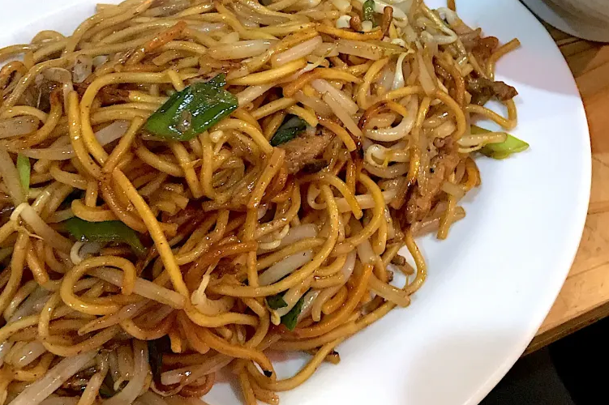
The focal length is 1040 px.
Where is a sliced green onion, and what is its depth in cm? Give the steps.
Position in the image: (192, 110)
Edges: (148, 132), (230, 92)
Span in pixels = sqrt((230 - 148)^2 + (132 - 92)^2) = 91 px
Real span ≈ 3.0 cm
Distance = focal length * real span / span in pixels = 1040 * 3.0 / 91 = 34.3 cm
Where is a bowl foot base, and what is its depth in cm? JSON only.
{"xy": [556, 14], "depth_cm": 43.7}
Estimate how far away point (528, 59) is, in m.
0.410
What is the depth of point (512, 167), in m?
0.387
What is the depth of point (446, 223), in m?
0.380
